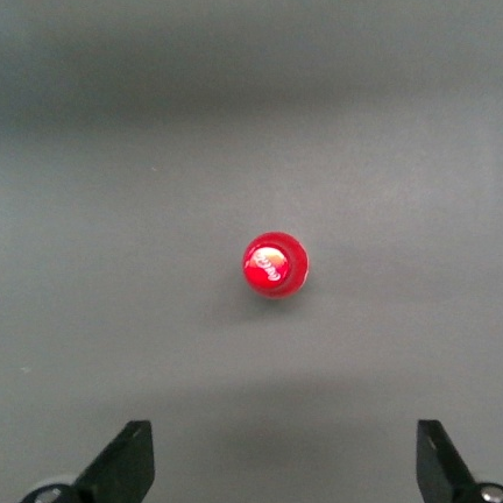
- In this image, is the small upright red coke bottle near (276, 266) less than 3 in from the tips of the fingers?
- No.
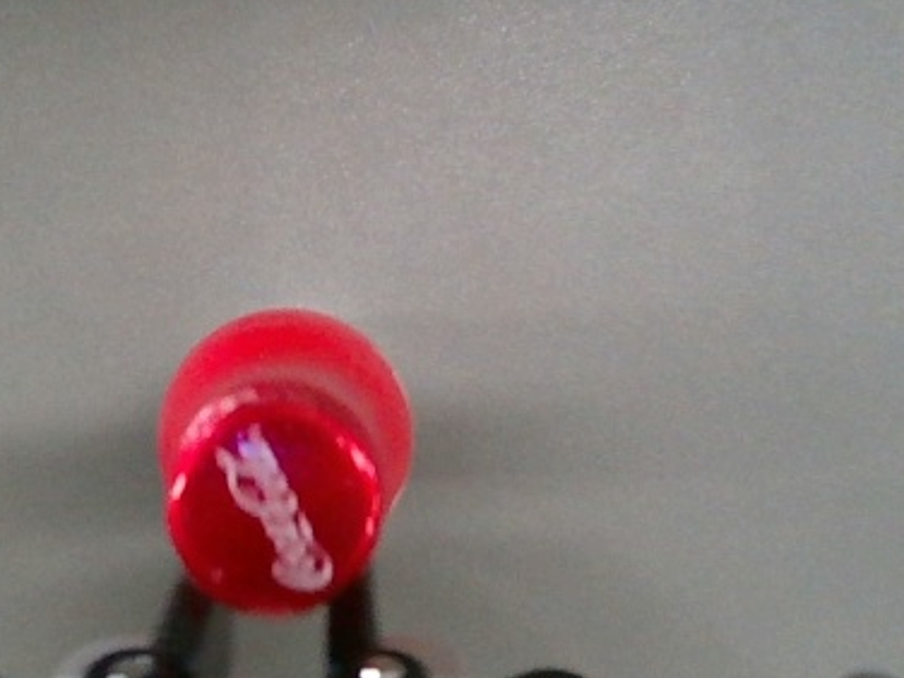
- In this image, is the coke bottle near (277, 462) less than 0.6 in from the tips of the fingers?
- No.
